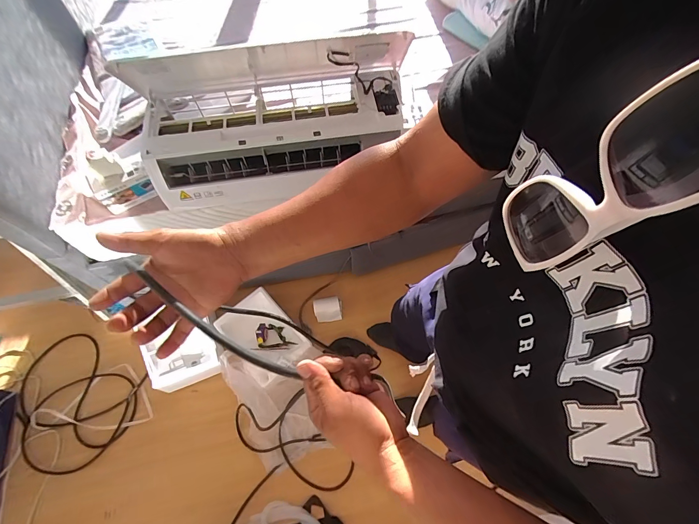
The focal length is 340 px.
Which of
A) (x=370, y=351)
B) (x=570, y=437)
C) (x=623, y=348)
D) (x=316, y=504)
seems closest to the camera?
(x=623, y=348)

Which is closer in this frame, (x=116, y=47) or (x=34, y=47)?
(x=34, y=47)

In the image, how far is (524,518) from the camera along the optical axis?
0.302 meters

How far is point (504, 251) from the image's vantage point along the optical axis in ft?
0.947

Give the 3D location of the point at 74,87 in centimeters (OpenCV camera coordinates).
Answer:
(-101.2, -64.4, 124.7)

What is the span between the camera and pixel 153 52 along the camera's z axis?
139.7 centimetres

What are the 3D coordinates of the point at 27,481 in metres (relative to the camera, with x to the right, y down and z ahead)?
(-1.131, 0.771, 1.189)

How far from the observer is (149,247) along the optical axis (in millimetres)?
359

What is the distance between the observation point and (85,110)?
1.210 m

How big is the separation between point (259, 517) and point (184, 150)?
1158 millimetres

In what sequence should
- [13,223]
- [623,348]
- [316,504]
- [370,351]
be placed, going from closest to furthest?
[623,348] → [13,223] → [316,504] → [370,351]

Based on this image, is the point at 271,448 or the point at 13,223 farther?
the point at 271,448

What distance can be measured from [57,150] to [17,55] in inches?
10.92

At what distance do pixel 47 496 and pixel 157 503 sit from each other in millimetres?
389

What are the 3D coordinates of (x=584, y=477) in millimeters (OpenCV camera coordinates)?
(149, 136, 214)

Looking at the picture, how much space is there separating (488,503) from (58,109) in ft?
5.287

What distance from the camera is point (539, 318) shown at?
0.272 metres

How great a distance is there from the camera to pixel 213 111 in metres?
1.057

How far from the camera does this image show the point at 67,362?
138.6cm

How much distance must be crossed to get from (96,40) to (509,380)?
6.501 ft

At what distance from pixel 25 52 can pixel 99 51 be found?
432 millimetres

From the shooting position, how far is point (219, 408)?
1.306 meters

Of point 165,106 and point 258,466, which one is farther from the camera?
point 258,466
